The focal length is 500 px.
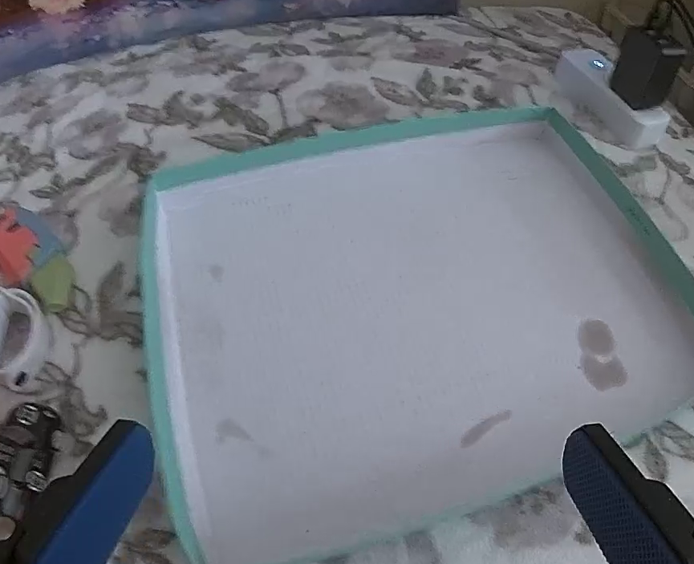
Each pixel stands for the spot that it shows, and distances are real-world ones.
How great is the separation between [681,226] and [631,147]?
0.090m

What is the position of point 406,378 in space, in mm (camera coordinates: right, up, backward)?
(29, -48, -241)

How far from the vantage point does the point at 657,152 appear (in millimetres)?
359

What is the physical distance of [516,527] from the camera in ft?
0.645

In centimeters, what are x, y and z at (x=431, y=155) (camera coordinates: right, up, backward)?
(5.9, 8.9, -33.5)

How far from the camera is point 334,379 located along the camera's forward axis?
241mm

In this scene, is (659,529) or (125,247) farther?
(125,247)

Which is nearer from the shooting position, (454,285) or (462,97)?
(454,285)

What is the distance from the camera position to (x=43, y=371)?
0.799 ft

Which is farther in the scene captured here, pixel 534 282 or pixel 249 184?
pixel 249 184

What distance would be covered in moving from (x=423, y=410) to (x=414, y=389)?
0.012 metres

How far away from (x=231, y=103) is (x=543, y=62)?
30.7 cm

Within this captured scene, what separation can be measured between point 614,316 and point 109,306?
0.978 feet

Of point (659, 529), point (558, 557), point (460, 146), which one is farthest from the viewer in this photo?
point (460, 146)

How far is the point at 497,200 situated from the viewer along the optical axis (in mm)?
312

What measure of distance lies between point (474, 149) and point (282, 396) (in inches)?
8.77

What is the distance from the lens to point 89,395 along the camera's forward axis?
9.30 inches

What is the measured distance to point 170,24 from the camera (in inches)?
18.09

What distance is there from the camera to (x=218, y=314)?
264 mm

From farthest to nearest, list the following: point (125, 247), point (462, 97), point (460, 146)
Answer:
1. point (462, 97)
2. point (460, 146)
3. point (125, 247)

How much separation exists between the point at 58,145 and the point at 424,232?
31.4cm

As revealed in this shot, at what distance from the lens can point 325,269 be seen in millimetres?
280

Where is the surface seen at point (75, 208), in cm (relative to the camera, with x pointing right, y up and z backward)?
(-19.7, 5.3, -31.7)
